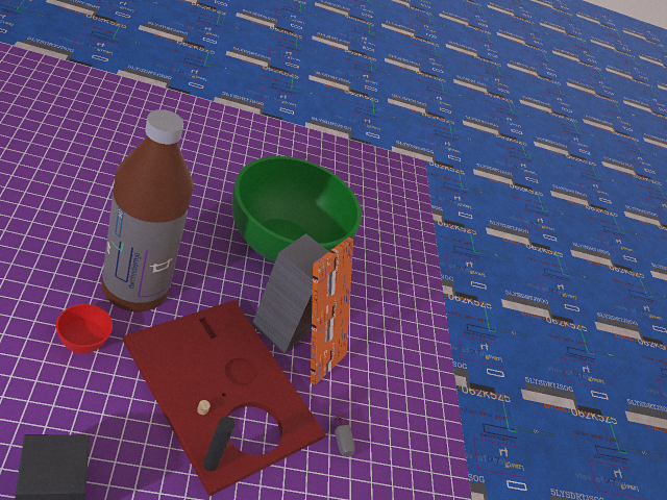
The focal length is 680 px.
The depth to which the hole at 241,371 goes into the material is 4 mm.
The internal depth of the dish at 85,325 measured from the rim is 16 mm.
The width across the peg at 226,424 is 14 mm.
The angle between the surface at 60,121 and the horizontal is 0 degrees.
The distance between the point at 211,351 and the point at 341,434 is 152 mm.
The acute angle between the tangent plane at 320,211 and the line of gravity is 38 degrees.
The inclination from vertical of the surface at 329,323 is 20 degrees.
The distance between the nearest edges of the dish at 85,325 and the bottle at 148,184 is 24 mm.
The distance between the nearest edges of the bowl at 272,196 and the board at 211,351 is 61 mm.
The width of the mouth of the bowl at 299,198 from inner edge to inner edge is 141 mm.
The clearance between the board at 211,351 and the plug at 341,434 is 11 mm.
